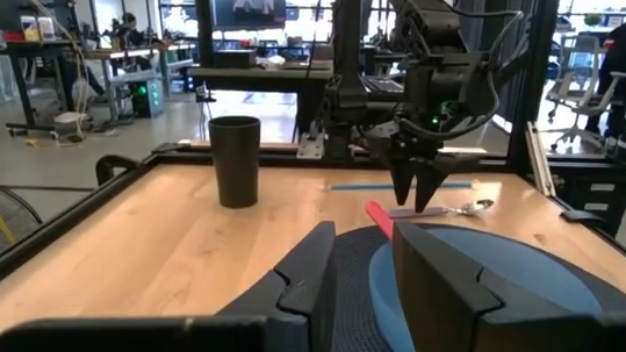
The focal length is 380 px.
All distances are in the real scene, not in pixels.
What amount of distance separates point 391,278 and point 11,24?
4.434 m

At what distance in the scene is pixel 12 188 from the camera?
278.5 centimetres

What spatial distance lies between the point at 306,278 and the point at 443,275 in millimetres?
26

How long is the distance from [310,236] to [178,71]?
5.509m

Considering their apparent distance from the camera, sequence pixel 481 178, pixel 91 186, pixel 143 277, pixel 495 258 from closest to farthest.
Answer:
pixel 495 258, pixel 143 277, pixel 481 178, pixel 91 186

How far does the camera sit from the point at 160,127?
4.415 meters

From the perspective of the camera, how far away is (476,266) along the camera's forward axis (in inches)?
2.94

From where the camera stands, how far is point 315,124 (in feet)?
2.601

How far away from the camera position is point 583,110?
11.005 feet

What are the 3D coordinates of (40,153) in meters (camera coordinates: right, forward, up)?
(-2.516, 3.524, 0.206)

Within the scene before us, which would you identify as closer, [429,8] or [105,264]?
[105,264]

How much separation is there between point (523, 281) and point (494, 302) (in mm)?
331

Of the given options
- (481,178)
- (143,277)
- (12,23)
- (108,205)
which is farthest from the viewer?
(12,23)

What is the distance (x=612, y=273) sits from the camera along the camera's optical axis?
0.429 m

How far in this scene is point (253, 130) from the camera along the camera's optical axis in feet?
1.852

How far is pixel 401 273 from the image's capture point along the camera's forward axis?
0.317 ft

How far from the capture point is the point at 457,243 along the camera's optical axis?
38.1 centimetres

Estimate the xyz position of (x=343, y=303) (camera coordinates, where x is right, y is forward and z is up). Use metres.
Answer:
(0.031, 0.386, -0.130)

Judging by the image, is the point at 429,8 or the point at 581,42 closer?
the point at 429,8

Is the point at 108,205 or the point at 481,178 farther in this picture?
the point at 481,178

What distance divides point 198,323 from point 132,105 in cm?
516.8

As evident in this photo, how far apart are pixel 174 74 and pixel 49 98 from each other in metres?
1.467

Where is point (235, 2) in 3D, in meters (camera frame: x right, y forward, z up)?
(-0.255, 1.231, 0.571)
